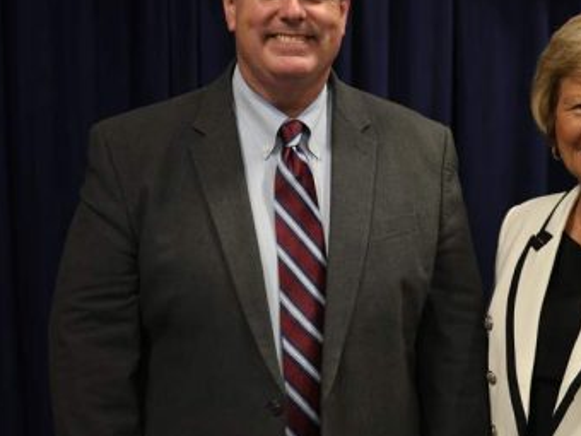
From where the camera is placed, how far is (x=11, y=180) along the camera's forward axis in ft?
8.25

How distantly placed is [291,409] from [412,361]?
9.7 inches

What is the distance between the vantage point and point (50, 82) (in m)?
2.49

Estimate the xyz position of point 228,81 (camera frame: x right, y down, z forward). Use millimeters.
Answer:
(-107, -235, 1905)

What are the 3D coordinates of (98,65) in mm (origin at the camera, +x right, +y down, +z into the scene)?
(-434, -345, 2534)

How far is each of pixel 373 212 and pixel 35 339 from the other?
1.03 m

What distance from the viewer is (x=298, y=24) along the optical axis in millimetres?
1781

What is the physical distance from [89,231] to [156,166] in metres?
0.15

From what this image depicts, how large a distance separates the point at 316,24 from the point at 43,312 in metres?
1.08

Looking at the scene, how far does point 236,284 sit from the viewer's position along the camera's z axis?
1767 mm

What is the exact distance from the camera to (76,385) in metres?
1.82

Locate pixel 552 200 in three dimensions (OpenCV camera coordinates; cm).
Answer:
(48, -3, 198)

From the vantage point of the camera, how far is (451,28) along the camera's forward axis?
2.57 meters

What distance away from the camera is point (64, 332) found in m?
1.83

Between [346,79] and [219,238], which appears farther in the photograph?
[346,79]

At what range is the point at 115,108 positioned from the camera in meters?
2.54

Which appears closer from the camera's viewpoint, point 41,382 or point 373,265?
point 373,265

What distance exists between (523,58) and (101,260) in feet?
4.10

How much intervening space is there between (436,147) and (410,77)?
2.14ft

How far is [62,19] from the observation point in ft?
8.19

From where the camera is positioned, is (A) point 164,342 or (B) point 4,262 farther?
(B) point 4,262
